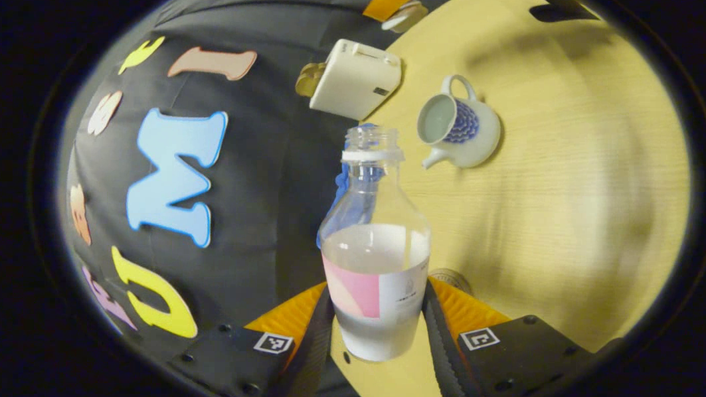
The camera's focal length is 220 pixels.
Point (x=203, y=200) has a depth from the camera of 435 mm.
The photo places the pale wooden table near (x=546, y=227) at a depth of 125 mm.
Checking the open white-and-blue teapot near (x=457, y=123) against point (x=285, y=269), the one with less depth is the open white-and-blue teapot near (x=457, y=123).
